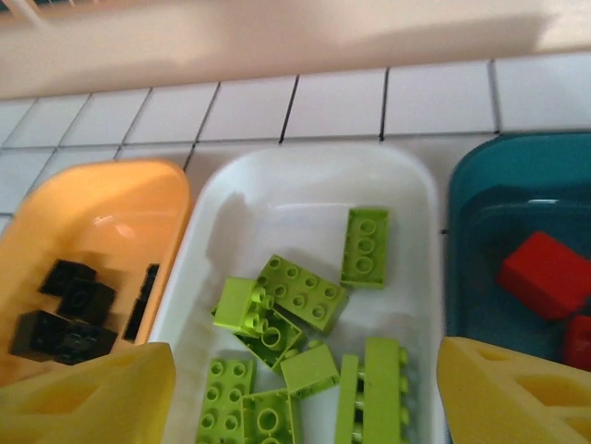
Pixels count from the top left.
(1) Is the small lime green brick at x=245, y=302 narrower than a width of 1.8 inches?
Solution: yes
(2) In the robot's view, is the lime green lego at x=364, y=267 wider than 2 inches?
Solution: no
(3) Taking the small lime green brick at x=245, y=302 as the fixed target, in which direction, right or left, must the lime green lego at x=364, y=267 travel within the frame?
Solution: left
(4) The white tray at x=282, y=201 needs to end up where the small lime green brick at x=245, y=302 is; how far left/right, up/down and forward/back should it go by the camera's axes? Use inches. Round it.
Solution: left 1 inch / down 3 inches / back 3 inches
